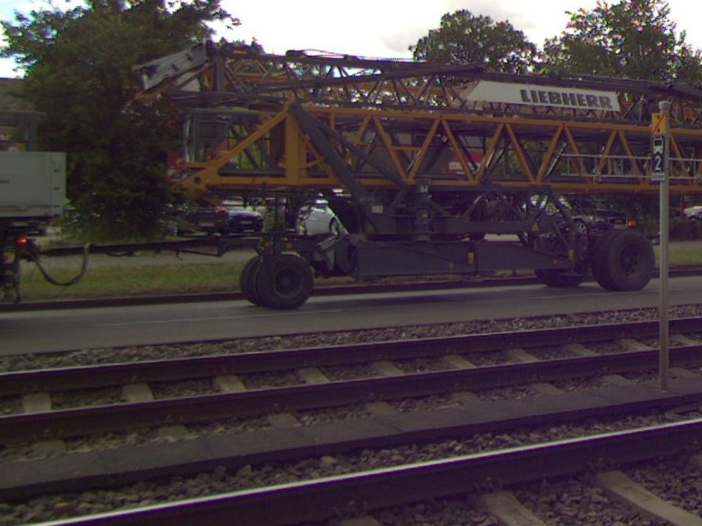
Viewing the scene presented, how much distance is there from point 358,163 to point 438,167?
1.37 meters

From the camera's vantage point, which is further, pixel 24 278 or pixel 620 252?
pixel 620 252

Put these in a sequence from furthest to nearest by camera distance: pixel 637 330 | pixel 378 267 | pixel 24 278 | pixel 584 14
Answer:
pixel 584 14
pixel 378 267
pixel 24 278
pixel 637 330

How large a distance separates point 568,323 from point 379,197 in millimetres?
6576

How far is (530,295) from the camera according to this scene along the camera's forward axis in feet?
42.3

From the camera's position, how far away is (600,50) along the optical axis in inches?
1105

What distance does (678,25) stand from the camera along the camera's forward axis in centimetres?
2795

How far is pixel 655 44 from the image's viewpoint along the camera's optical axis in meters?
25.8

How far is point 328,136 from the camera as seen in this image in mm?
13399

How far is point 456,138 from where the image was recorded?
14.2 metres

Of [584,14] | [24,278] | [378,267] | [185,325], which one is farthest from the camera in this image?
[584,14]

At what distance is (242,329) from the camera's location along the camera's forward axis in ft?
32.7

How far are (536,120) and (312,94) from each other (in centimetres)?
454

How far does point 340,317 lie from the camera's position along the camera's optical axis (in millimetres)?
10668

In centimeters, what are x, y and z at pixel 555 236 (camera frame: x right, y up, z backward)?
(377, 44, -1623)

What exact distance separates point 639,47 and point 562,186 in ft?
45.4

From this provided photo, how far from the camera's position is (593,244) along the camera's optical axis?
14.5 meters

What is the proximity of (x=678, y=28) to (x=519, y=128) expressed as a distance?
15916 millimetres

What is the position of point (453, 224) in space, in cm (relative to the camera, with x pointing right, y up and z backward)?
(158, 55, -1374)

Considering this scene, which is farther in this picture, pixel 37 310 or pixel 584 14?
pixel 584 14

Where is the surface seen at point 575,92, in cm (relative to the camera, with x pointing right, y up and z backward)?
(393, 286, -1520)

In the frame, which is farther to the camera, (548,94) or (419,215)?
(548,94)

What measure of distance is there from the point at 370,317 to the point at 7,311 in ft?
17.2
